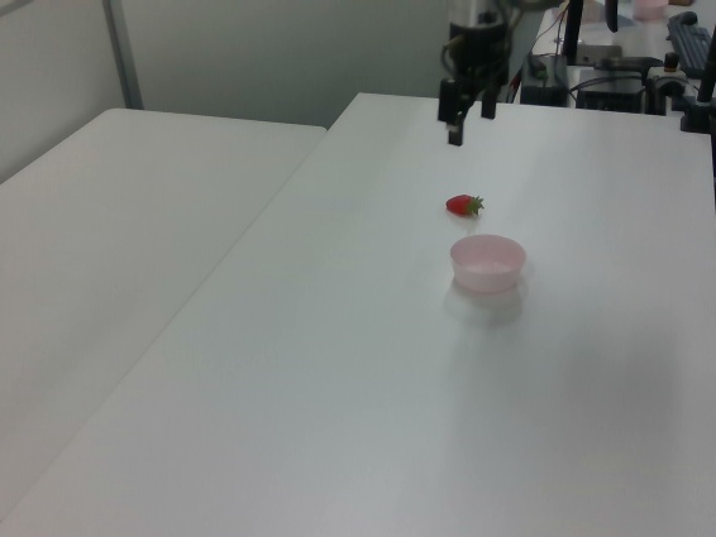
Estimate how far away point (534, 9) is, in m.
0.875
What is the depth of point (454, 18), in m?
0.994
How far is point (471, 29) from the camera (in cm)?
102.1
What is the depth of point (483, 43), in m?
1.003
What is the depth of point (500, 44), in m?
1.013
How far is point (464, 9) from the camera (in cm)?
97.5
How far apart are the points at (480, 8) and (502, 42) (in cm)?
6.8
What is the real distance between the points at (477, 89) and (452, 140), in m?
0.078
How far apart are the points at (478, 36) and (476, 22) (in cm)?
2.2
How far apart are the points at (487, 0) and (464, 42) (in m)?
0.064
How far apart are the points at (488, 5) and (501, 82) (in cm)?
17.7
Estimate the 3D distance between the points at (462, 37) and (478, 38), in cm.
2.3
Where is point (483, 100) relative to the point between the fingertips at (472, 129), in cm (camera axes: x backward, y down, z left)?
-1.2, -4.6, -1.9
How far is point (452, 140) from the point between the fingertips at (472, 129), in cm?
5.6
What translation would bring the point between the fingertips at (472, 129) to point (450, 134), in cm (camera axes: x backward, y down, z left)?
4.1, 1.6, 3.9
